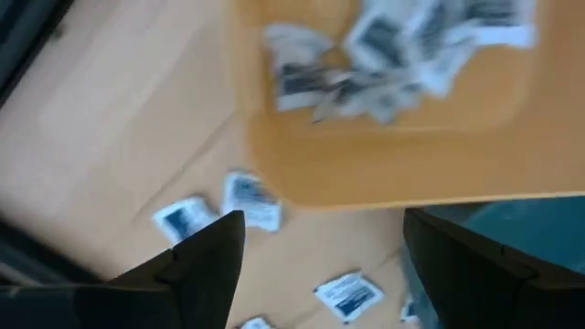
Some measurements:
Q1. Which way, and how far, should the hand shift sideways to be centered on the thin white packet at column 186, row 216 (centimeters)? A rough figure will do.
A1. I'd say 10 cm to the left.

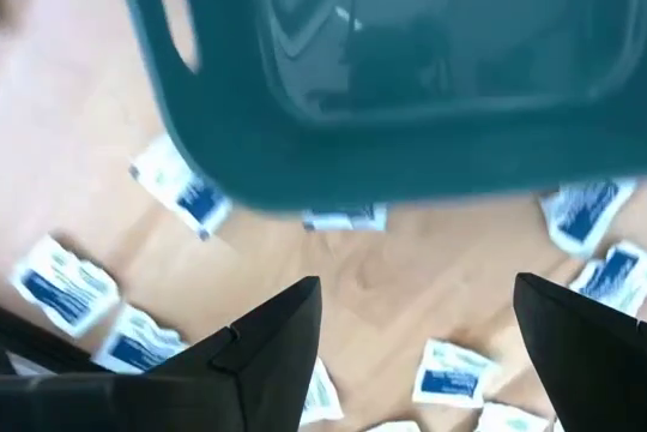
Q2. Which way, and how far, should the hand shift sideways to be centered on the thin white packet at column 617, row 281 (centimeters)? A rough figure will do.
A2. I'd say 13 cm to the right.

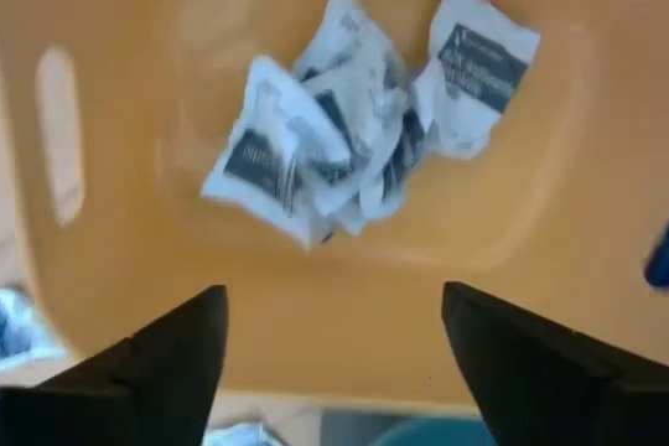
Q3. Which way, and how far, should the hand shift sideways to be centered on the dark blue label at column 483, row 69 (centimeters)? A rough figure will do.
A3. I'd say 6 cm to the right.

